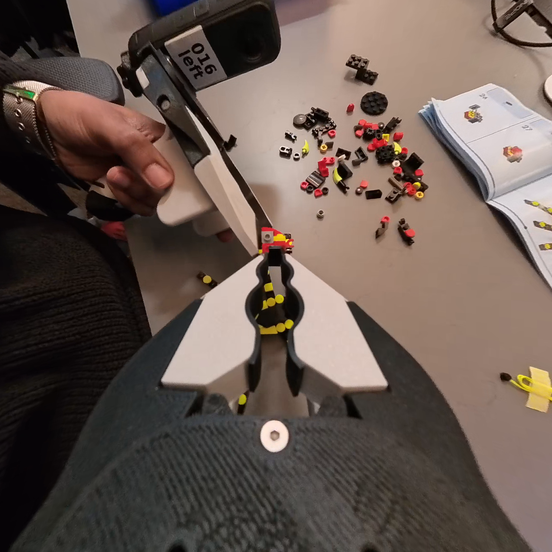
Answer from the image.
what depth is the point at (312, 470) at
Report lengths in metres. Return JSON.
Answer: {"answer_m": 0.045}
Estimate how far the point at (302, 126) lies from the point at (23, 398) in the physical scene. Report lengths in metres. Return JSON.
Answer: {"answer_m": 0.344}
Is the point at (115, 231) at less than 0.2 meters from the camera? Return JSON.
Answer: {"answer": false}
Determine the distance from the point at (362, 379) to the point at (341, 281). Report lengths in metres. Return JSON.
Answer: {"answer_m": 0.173}
